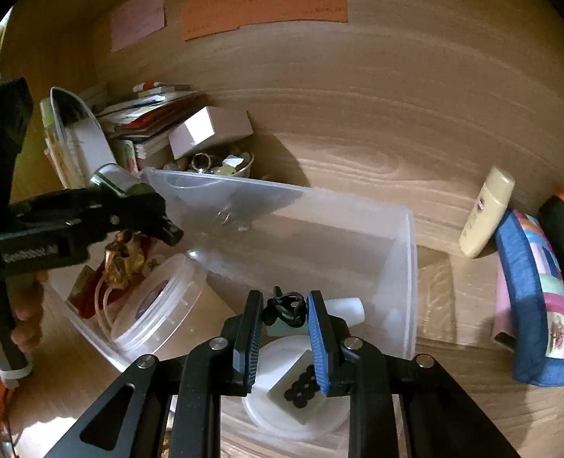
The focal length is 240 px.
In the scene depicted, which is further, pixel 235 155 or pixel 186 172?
pixel 235 155

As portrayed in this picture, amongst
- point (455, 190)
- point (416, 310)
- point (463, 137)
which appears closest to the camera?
point (416, 310)

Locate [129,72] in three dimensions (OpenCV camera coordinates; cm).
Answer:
(-25.2, -26.6, 27.3)

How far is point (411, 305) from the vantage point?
0.097 m

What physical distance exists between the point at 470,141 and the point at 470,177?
42 mm

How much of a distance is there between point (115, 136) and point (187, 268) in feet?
0.723

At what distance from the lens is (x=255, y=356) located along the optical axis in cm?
7.6

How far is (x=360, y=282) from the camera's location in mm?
194

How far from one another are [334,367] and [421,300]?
15.3 centimetres

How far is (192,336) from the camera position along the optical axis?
9.8 cm

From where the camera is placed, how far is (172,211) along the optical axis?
25.3cm

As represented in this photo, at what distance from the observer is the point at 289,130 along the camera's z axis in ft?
0.856

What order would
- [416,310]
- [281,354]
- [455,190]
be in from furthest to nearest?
[455,190]
[281,354]
[416,310]

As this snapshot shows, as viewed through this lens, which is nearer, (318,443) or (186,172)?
(318,443)

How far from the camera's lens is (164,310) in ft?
0.290

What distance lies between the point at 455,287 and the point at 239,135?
0.278 m

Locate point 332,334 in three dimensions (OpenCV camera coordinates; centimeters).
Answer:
(1.8, 3.7, 7.7)

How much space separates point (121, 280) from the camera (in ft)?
0.383

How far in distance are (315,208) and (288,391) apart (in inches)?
4.95

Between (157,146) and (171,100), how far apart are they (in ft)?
0.183

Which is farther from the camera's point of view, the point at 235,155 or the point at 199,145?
the point at 235,155

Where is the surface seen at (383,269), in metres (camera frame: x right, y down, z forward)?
(0.086, 0.033, 0.186)

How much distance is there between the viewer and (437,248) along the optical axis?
0.218 meters
